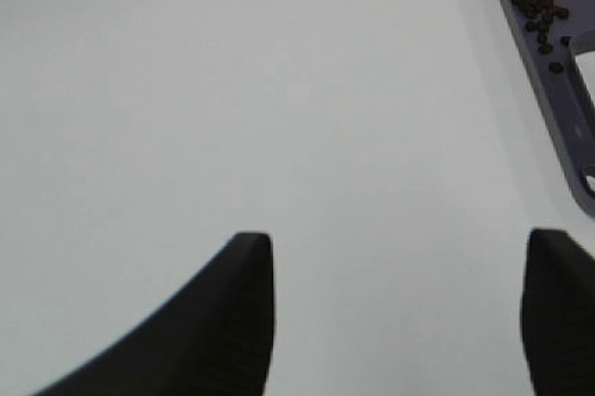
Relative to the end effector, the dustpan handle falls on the right.
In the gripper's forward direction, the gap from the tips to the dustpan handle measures 0.283 m.
